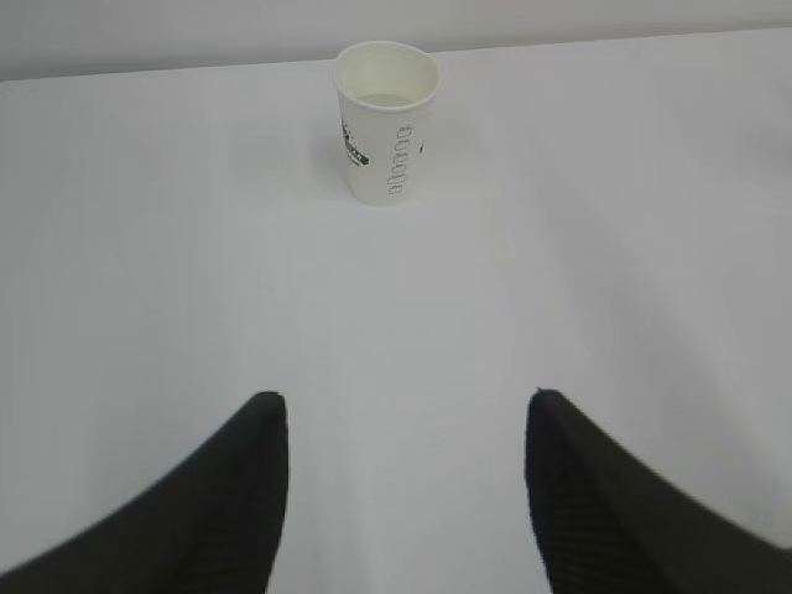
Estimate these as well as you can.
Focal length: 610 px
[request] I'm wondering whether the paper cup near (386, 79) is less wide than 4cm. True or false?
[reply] false
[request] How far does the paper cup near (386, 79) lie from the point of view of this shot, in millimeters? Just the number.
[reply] 510
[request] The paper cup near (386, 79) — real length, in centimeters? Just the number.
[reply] 13.3
